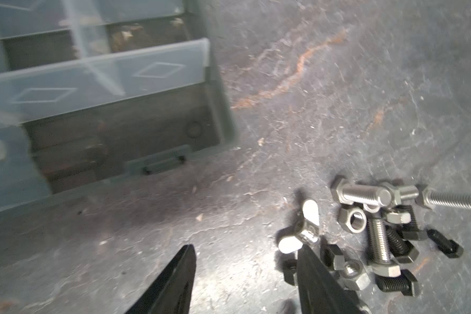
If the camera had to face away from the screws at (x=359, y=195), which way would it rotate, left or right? left
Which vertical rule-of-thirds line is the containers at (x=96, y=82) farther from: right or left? right
